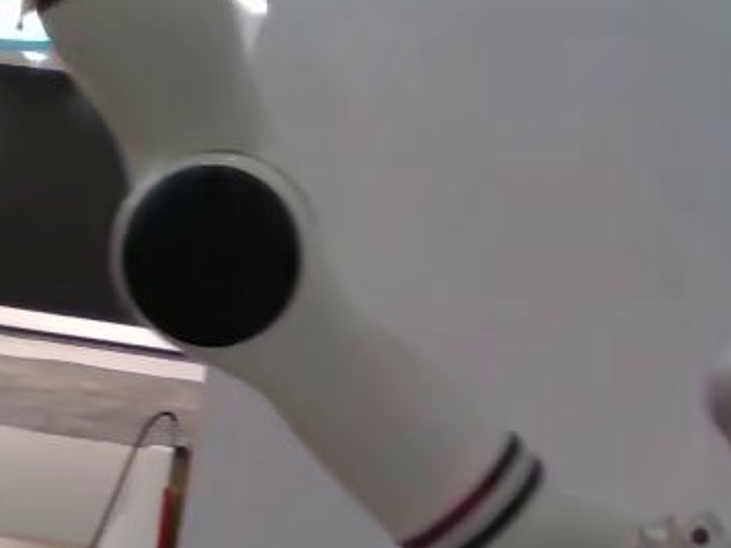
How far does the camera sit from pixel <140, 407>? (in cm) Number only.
358.8
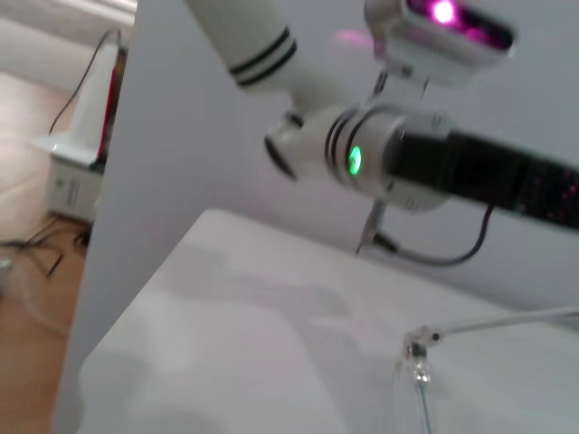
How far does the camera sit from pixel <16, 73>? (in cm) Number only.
280.5
